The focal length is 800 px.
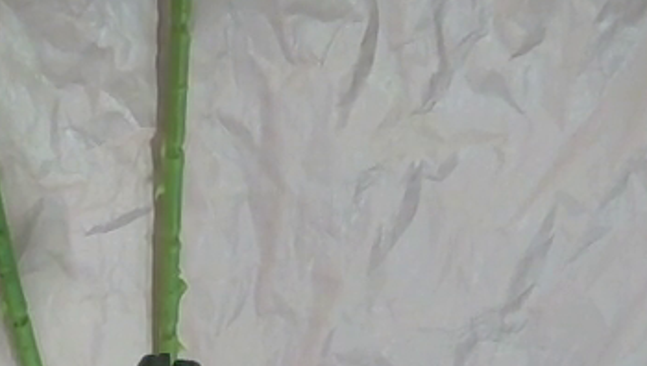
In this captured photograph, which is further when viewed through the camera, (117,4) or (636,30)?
(636,30)

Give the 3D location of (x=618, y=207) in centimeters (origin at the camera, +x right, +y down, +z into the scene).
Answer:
(8.8, 0.9, 26.0)

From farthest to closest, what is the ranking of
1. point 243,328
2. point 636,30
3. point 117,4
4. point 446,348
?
point 446,348
point 636,30
point 243,328
point 117,4

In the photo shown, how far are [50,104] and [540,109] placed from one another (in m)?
0.135

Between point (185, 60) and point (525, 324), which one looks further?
point (525, 324)

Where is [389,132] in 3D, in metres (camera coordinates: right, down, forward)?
(0.016, -0.012, 0.214)

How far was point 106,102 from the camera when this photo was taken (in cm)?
16.7

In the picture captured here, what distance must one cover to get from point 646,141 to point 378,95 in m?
0.091

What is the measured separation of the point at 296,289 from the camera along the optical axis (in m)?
0.217

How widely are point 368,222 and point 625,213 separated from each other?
0.089 meters

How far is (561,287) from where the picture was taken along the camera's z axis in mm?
266

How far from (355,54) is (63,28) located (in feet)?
0.240

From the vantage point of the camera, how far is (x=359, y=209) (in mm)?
218

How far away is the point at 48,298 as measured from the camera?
6.85 inches

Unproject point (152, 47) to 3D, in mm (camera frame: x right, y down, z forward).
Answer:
(-37, -29, 170)

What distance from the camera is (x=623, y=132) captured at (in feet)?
0.810

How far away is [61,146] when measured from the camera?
0.164 m

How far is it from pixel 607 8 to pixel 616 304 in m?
0.102

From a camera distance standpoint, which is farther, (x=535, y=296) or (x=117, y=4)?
(x=535, y=296)

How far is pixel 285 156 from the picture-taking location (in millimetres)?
200

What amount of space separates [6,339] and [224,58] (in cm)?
8.1

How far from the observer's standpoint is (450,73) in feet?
0.705

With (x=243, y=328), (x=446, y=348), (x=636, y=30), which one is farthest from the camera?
(x=446, y=348)
